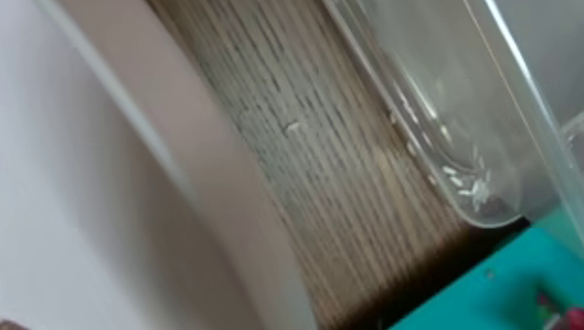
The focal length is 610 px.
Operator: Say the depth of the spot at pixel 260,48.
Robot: Estimated at 8.8 inches.
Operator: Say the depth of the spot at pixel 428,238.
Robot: Estimated at 10.4 inches.
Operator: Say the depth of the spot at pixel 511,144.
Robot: Estimated at 10.1 inches.
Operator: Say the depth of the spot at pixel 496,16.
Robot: Estimated at 5.1 inches.
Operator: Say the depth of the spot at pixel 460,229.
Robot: Estimated at 10.5 inches.
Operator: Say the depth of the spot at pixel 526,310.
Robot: Estimated at 11.1 inches.
